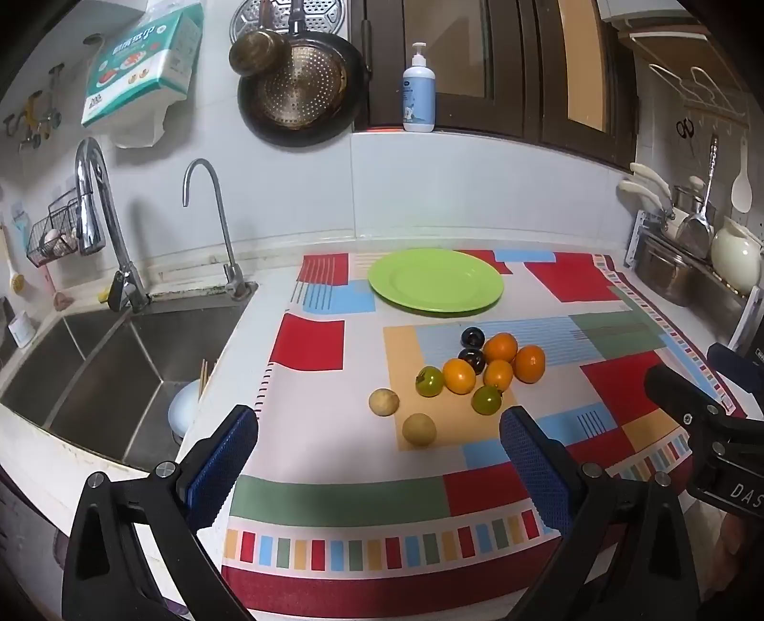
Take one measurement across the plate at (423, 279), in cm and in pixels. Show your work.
Physical size ≈ 21.6 cm
Opposite edges: (367, 277), (503, 283)
Size in the image = √((503 − 367)² + (283 − 277)²) = 136 px
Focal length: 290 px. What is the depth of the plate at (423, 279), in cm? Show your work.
Distance from the camera = focal length × physical size / size in the image = 290 × 21.6 / 136 = 46.1 cm
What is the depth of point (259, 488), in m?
0.197
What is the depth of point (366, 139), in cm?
43.8
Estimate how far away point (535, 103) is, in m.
0.433
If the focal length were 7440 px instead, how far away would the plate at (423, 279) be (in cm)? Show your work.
Distance from the camera = focal length × physical size / size in the image = 7440 × 21.6 / 136 = 1181.6 cm
